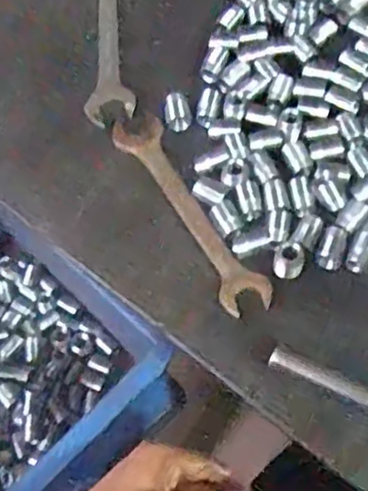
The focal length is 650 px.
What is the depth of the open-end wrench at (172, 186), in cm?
44.3
